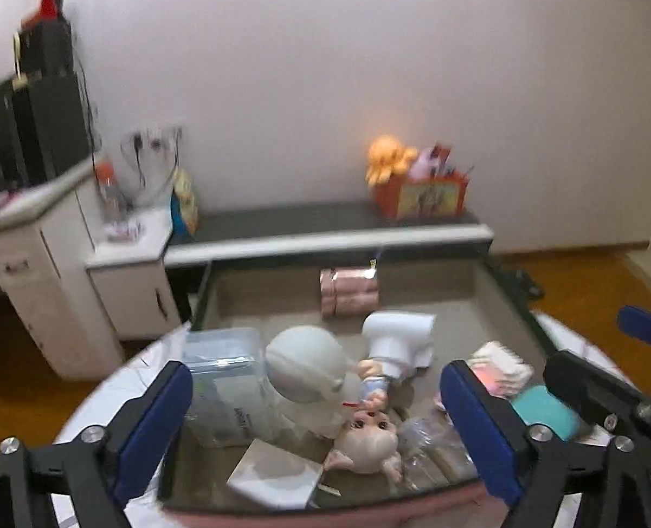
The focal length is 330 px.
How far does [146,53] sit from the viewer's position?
2.943ft

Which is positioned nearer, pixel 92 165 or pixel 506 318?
pixel 506 318

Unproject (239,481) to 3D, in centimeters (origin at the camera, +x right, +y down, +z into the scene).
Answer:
(-4.7, 12.3, 15.5)

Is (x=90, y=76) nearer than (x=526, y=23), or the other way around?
(x=90, y=76)

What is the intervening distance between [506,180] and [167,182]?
150.4 cm

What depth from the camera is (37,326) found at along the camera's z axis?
81.2cm

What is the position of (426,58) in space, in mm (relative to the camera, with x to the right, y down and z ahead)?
(398, -799, 1075)

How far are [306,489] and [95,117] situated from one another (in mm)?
1380

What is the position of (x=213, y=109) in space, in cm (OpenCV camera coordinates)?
(-39.8, -56.2, 106.8)

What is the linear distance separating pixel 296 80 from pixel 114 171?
30.80 inches

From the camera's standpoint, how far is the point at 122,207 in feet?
3.663

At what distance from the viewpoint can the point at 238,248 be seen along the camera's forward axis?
1.017 meters

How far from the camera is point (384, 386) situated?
7.96 inches

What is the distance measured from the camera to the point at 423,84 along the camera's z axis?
1.133 metres

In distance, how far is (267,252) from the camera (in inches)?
39.46

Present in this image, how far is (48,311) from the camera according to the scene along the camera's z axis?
2.590 ft

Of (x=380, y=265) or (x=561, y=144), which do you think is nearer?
(x=380, y=265)

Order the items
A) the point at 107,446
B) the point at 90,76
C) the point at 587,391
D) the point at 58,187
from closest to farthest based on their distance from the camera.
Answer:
the point at 107,446 < the point at 587,391 < the point at 58,187 < the point at 90,76

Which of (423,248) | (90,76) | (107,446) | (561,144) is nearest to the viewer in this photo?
(107,446)

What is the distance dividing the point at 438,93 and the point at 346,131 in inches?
16.46

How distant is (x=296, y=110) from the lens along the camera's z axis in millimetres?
1124

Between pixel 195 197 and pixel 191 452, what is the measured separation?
1208mm

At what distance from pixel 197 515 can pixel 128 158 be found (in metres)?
1.296
